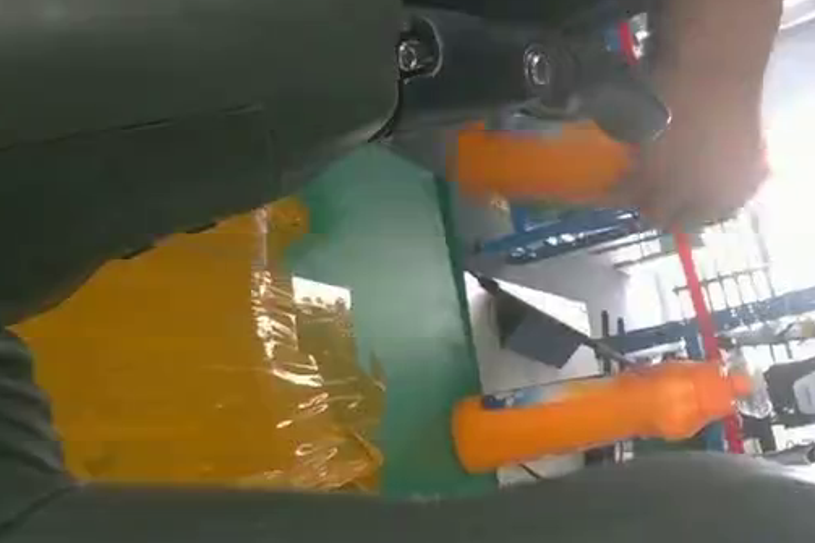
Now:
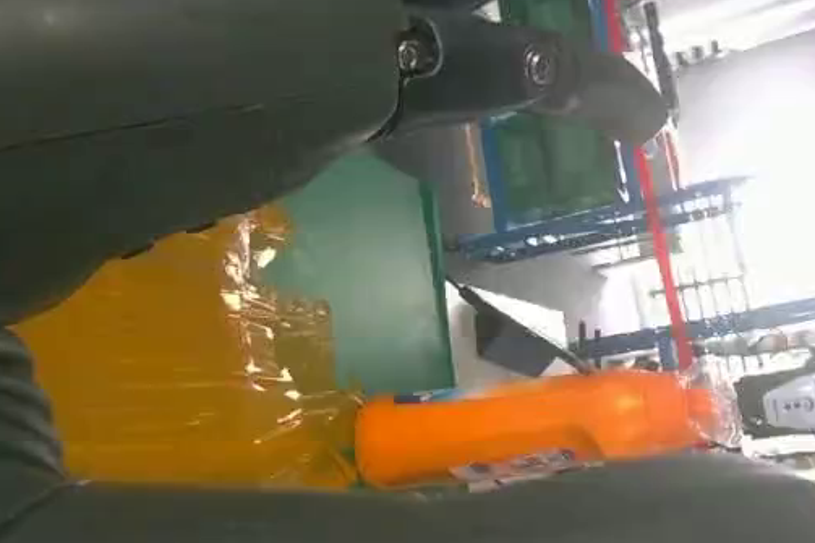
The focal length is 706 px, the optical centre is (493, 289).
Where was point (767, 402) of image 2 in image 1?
[798, 390]
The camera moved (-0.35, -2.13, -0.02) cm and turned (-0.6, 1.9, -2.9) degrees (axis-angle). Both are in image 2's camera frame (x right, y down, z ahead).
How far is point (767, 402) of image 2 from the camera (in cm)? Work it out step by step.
Same point in image 1: (798, 390)
Lens distortion: small
Corrected for the turn = (798, 390) rotated by (0.6, -1.9, 2.9) degrees = (765, 396)
Shift in y = 396 - 402 = -6 px, too small to triangulate
Estimated depth ≈ 265.2 cm
